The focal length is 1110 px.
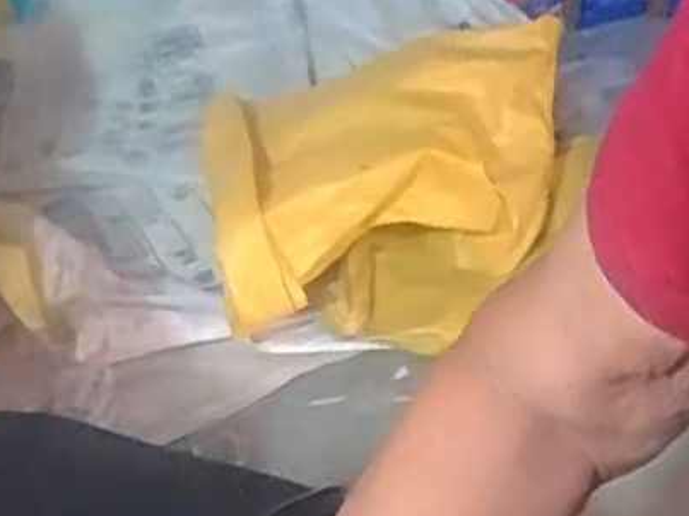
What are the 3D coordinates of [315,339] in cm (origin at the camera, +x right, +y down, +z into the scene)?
(-3.2, 8.8, 121.2)

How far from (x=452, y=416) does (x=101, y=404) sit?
32.68 inches

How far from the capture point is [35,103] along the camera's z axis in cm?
148.7

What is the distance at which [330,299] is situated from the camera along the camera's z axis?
1.207m

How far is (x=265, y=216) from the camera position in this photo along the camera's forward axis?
1.138 metres

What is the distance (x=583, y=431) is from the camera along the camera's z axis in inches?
15.33

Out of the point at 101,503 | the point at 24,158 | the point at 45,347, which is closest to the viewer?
the point at 101,503

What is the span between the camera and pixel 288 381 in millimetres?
1196

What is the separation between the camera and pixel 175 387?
1181mm

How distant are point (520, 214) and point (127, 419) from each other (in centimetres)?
47.9

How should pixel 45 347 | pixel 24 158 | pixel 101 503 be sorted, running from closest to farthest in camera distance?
pixel 101 503 < pixel 45 347 < pixel 24 158

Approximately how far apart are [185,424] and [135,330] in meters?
0.113

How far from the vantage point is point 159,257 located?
1318mm

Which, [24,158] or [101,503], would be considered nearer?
[101,503]

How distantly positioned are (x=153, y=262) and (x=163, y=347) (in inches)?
6.18

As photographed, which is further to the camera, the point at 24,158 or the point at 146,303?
the point at 24,158

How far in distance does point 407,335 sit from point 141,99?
1.816ft

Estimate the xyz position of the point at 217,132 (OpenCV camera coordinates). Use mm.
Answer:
(-138, -137, 1208)

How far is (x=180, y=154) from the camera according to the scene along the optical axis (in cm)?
140.6

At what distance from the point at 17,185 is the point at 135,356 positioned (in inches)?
13.85

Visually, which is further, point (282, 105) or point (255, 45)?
point (255, 45)

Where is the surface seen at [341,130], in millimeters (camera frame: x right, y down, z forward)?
(-4, -136, 1180)

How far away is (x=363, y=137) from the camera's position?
1.168 meters
